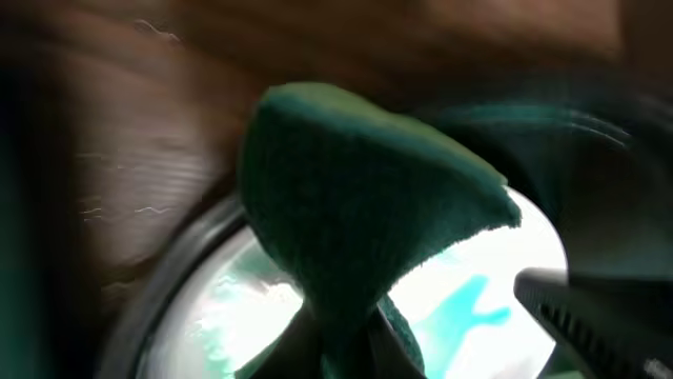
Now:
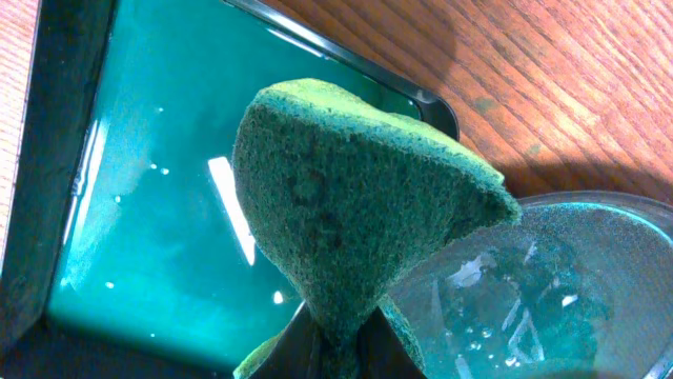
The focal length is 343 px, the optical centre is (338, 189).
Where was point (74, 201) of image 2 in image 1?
out of view
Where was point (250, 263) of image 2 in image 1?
out of view
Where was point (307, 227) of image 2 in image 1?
moved
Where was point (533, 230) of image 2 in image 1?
hidden
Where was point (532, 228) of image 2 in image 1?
hidden
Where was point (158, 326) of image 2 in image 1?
out of view
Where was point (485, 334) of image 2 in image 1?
hidden
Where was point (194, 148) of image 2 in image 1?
out of view
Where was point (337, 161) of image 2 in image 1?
moved
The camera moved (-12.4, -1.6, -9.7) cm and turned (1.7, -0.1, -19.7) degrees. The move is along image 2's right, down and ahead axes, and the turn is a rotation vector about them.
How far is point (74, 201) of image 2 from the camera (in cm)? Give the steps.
In image 1: out of view, so can't triangulate
Depth ≈ 20.6 cm
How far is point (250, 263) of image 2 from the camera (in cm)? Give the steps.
In image 1: out of view, so can't triangulate
Depth ≈ 23.9 cm
